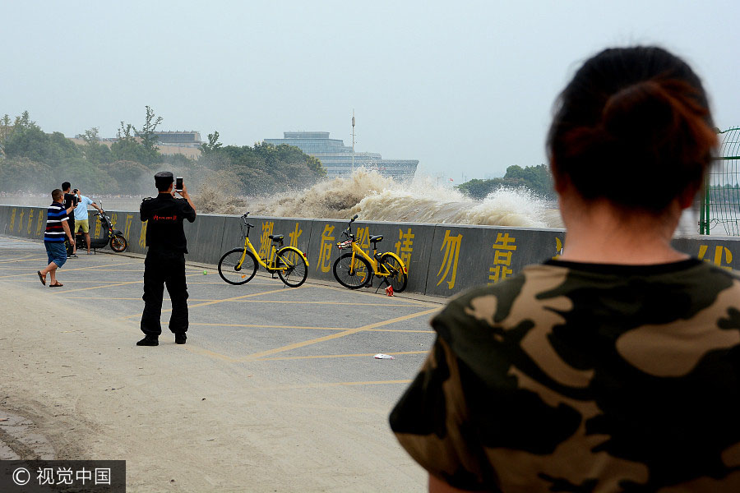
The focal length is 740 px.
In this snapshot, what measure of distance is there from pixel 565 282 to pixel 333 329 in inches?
334

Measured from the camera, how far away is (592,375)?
1206mm

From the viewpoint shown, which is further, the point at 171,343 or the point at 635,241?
the point at 171,343

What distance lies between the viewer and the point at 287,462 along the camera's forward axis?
455 cm

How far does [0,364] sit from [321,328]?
151 inches

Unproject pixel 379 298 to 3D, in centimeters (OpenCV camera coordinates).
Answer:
(16, 91, 1285)

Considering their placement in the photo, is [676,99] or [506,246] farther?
[506,246]

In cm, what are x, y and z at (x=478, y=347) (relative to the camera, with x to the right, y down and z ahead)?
(18, 17, 124)

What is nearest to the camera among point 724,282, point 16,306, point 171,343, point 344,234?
point 724,282

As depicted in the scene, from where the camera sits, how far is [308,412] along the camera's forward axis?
18.5 ft

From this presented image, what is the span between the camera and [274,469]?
4.42 m

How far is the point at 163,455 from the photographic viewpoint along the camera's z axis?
4660 millimetres

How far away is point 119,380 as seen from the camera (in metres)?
6.59

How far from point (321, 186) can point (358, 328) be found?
34144 millimetres

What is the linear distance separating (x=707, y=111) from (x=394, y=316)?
9580 millimetres

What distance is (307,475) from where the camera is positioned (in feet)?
14.2

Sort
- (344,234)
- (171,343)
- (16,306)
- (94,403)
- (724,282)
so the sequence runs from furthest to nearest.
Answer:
1. (344,234)
2. (16,306)
3. (171,343)
4. (94,403)
5. (724,282)

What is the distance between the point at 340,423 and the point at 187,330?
391 cm

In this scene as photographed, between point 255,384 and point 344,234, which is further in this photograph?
point 344,234

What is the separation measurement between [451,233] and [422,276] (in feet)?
3.26

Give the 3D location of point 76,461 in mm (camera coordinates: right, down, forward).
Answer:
(-1817, 1333, 4582)

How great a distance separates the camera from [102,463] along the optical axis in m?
4.53

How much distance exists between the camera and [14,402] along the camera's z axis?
589 centimetres
